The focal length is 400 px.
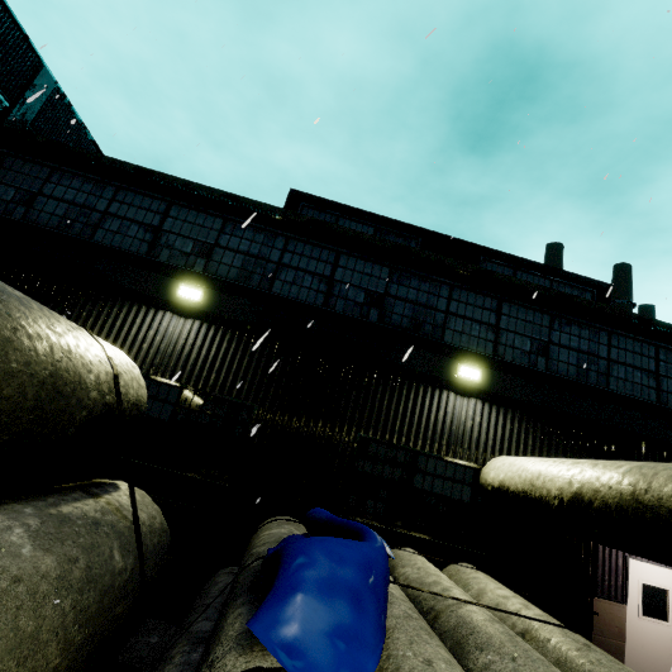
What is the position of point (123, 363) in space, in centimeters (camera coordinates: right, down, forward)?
(-289, 36, 563)

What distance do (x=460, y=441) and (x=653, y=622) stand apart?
6.83 metres

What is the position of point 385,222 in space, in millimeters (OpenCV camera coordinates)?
(1592, -3679, 12705)

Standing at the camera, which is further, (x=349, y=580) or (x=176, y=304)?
(x=176, y=304)

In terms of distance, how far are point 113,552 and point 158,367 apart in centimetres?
427

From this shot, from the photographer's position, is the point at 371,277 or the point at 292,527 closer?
the point at 292,527

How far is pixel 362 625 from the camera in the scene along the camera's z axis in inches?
110

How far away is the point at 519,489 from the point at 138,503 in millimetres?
5647

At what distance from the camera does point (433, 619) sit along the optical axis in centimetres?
467

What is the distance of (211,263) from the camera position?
872 cm

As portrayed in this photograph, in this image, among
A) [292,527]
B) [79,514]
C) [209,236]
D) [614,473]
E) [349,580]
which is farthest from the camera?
[209,236]

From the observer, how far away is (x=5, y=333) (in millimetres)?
3151

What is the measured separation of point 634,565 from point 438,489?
6.06 metres

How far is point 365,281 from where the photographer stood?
8.99 meters

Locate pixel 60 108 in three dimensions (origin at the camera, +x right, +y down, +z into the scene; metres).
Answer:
(-12.76, -10.62, 18.54)

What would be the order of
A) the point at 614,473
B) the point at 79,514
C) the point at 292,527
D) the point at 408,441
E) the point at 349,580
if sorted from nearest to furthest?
1. the point at 349,580
2. the point at 79,514
3. the point at 614,473
4. the point at 292,527
5. the point at 408,441

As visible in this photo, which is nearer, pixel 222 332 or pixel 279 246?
pixel 222 332

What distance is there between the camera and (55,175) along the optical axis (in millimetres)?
8858

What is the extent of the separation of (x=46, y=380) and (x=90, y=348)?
1.12 metres

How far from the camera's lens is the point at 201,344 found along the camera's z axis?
811 cm

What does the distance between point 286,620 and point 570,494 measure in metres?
4.47

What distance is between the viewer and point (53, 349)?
3795mm

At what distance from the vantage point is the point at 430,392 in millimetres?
8349
